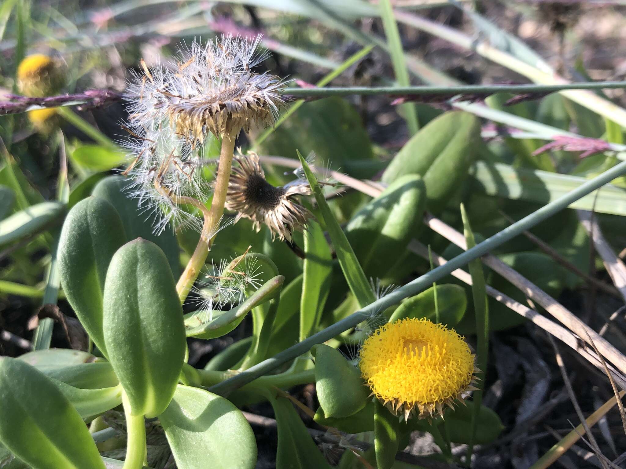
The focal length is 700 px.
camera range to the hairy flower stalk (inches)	4.7
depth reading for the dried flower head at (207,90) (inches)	4.7
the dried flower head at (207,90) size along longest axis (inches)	1.1
